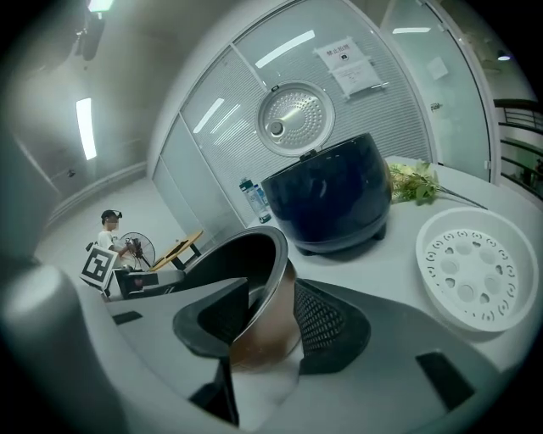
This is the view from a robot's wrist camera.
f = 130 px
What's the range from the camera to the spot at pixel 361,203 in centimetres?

17.4 cm

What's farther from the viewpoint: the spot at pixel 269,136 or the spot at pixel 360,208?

The spot at pixel 269,136

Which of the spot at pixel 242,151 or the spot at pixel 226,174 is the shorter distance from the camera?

The spot at pixel 242,151

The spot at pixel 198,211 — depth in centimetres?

208.5 cm

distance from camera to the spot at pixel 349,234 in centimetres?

19.5 cm

